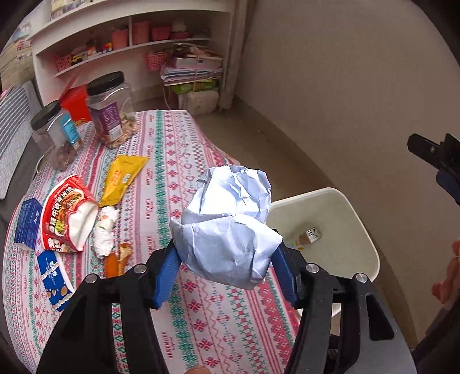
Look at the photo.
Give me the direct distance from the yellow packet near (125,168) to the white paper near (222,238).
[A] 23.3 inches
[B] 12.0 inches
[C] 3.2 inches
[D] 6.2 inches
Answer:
B
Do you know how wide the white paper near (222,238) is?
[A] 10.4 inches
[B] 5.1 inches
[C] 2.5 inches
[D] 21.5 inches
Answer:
C
